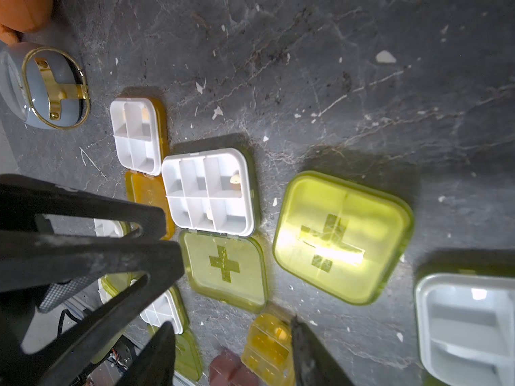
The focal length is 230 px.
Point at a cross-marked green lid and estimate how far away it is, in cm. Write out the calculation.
Pixel: (344, 231)
Edge pixels: (323, 290), (358, 184)
Size in the image = √((358 - 323)² + (290 - 184)²) = 112 px
Physical size ≈ 7.0 cm
Depth = focal length · physical size / size in the image = 230 · 7.0 / 112 = 14.4 cm
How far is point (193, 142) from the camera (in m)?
0.209
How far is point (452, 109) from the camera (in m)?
0.112
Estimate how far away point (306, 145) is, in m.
0.155
